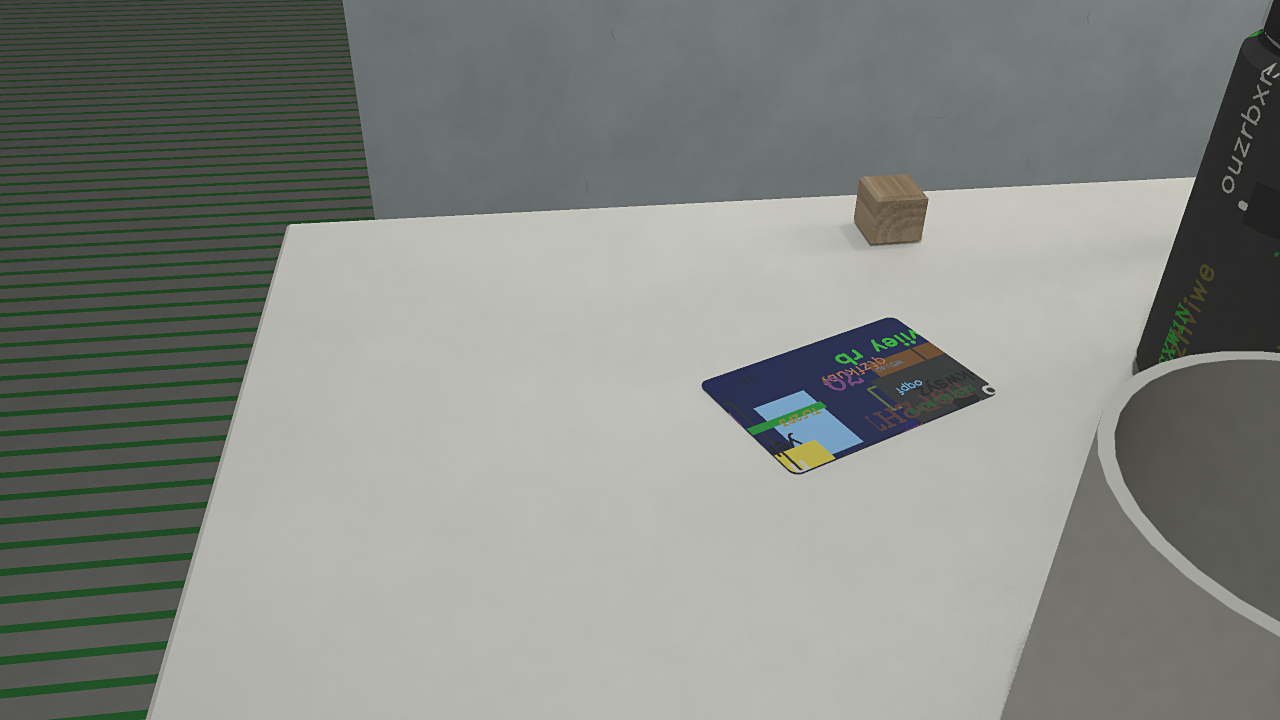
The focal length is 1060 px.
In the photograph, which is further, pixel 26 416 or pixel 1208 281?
pixel 26 416

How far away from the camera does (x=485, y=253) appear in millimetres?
430

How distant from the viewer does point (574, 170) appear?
2.754 ft

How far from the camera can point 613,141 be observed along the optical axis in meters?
0.830

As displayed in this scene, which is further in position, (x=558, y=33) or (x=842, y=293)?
(x=558, y=33)

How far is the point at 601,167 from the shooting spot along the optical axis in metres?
0.841

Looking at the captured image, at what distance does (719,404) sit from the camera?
34.9 centimetres

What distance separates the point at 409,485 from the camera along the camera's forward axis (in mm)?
316

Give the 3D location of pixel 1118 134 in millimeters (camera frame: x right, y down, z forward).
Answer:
(401, -189, 888)

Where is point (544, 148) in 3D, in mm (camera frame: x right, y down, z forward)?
(-74, -165, 825)

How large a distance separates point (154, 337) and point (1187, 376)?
1742mm

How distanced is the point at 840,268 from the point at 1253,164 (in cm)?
15.8

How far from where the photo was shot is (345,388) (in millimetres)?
355

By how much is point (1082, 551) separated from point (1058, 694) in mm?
32

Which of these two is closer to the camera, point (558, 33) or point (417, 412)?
point (417, 412)

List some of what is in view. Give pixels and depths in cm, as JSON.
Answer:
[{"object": "card", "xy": [845, 393], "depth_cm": 35.4}]

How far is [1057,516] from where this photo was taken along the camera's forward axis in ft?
1.010

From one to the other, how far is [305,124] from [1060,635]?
8.034ft
